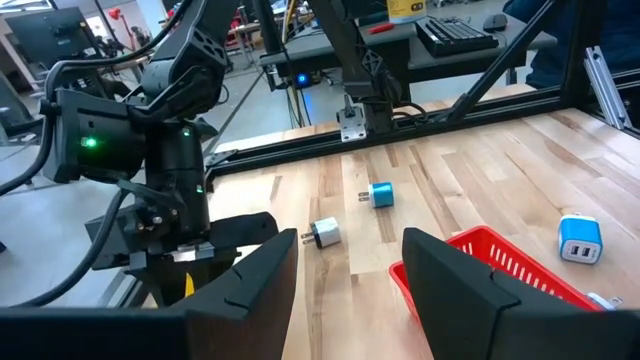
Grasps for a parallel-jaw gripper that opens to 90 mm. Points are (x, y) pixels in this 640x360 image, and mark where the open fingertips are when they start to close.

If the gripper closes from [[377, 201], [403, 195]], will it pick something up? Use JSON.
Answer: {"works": false, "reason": "finger_hits_object"}

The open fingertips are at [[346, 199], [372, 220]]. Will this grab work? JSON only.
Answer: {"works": false, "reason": "misses"}

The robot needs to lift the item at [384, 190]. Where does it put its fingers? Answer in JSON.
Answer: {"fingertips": [[367, 191], [394, 210]]}

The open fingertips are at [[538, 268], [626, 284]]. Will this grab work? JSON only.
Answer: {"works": false, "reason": "misses"}

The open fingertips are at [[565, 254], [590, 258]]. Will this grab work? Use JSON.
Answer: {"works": false, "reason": "too_narrow"}

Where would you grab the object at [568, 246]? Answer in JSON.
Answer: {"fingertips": [[544, 242], [608, 249]]}

